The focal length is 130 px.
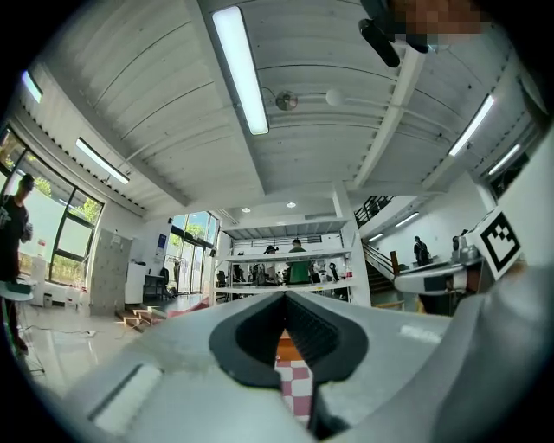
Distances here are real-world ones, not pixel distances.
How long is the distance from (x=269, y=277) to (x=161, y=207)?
3210 millimetres

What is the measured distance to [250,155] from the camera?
5.109 feet

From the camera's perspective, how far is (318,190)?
7.750 feet

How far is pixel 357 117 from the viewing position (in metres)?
1.19

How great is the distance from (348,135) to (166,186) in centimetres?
320.0

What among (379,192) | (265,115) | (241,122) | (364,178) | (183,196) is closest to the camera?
(265,115)

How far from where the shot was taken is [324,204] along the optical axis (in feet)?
20.68

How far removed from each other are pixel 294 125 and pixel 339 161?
0.96 m

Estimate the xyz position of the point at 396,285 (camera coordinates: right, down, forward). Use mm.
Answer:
(3627, 1873, 3054)

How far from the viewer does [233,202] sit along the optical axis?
2.48 meters

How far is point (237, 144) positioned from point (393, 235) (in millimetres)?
6037

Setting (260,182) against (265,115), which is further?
(260,182)

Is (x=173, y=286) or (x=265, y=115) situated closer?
(x=265, y=115)

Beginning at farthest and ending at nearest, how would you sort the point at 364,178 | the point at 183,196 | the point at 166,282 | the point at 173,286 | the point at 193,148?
the point at 173,286, the point at 166,282, the point at 183,196, the point at 364,178, the point at 193,148

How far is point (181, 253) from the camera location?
14.063ft

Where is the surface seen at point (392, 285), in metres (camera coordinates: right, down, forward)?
(3.656, 1.990, 3.257)

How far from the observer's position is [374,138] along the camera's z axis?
1.42m

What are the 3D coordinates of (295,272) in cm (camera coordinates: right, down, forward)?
(27.4, 87.0, 228.2)

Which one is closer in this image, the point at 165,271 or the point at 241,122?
the point at 241,122

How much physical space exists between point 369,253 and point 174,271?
756.4cm

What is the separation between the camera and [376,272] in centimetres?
394.9

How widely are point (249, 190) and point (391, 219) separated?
4626mm

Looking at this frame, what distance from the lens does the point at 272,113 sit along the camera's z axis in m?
1.22
